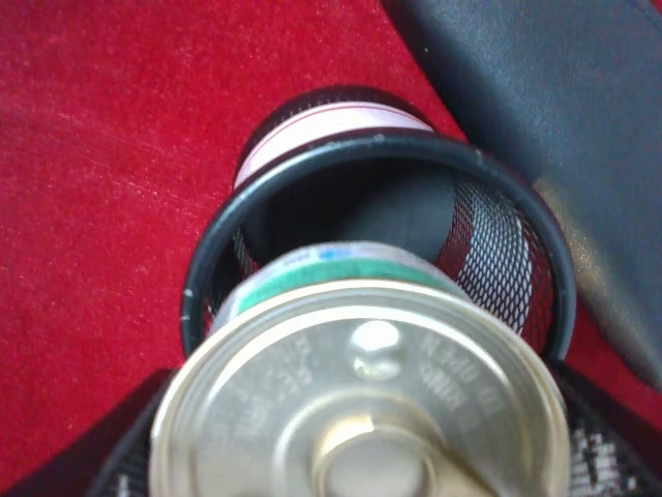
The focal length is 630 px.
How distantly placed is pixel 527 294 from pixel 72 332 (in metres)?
0.17

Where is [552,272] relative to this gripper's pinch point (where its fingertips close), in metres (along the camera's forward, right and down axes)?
(0.026, 0.048, -0.025)

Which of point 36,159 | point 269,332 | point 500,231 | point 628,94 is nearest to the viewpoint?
point 269,332

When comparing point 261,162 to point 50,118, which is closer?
point 261,162

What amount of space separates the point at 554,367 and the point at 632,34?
0.13m

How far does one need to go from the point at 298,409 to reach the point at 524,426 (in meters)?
0.04

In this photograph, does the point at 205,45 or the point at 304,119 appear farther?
the point at 205,45

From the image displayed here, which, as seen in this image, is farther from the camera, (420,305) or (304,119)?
(304,119)

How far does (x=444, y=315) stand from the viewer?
9.7cm

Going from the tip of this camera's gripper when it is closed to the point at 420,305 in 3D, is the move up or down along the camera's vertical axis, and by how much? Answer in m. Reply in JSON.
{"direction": "up", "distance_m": 0.021}

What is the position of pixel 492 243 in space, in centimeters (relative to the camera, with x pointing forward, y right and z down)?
(18.3, 4.6, -0.2)

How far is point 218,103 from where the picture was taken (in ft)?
0.72

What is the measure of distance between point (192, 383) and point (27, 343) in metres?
0.18

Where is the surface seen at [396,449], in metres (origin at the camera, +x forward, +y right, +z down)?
(0.100, 0.010, 0.032)

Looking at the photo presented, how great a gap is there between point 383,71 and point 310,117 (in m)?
0.05

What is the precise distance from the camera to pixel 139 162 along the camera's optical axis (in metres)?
0.23

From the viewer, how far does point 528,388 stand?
0.10 metres

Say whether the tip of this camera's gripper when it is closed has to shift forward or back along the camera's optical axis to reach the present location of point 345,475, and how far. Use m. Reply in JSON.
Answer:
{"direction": "back", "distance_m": 0.019}

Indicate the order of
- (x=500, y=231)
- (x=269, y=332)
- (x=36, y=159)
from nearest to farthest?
(x=269, y=332) → (x=500, y=231) → (x=36, y=159)

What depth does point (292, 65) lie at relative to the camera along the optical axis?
216 mm

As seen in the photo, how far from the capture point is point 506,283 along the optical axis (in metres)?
0.17

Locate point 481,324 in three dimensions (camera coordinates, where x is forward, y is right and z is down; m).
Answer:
(0.097, 0.023, 0.011)

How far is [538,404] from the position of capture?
0.10 metres

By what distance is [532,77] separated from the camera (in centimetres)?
18.8

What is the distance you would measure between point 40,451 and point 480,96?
8.88 inches

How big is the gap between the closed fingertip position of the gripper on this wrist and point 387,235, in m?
0.12

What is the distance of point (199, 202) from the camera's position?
23.2 centimetres
